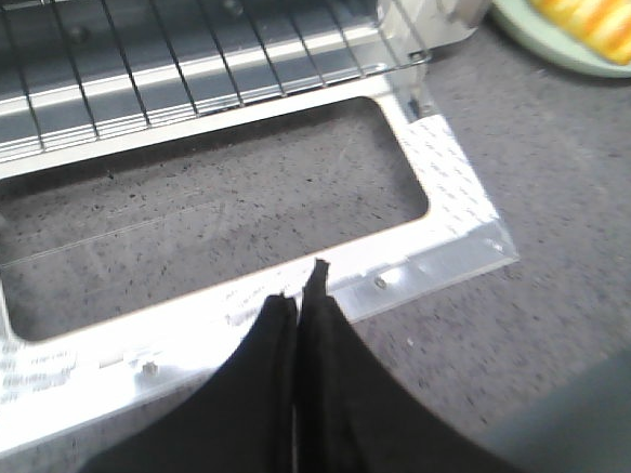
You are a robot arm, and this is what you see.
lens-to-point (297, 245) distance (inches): 12.3
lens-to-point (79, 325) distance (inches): 10.7
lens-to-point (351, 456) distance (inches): 2.6
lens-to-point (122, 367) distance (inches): 9.3
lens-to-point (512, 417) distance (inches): 11.6
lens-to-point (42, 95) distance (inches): 10.8
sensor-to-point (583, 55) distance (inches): 16.4
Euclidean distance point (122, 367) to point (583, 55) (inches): 15.7
